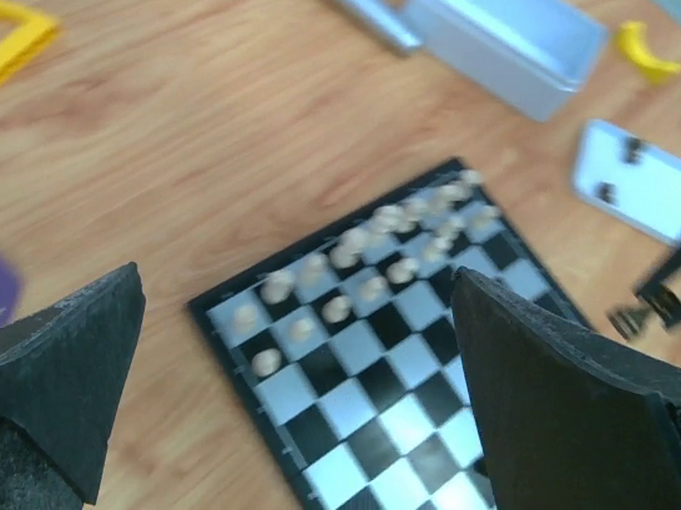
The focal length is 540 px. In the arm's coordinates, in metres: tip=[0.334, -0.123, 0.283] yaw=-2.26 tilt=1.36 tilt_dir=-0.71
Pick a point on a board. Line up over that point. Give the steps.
Board: pixel (361, 410)
Spot straight below the gripper: (248, 404)
Error right in the image ≈ 0.081 m
Error up in the image ≈ -0.002 m
Image right, in the arm's axes = (cos(yaw), sin(yaw)) = (cos(-2.26), sin(-2.26)) = (-0.636, -0.772)
Image up, in the arm's axes = (-sin(yaw), cos(yaw)) = (0.772, -0.636)
Move = error right * image right + error up * image up = 0.081 * (-0.636, -0.772) + (-0.002) * (0.772, -0.636) = (-0.053, -0.061) m
New position = tip + move = (0.334, -0.123) + (-0.053, -0.061) = (0.281, -0.184) m
Length of the move = sqrt((-0.053)^2 + (-0.061)^2) = 0.081 m
Lined up before moving (within 0.02 m)? 0.081 >= 0.02, so no
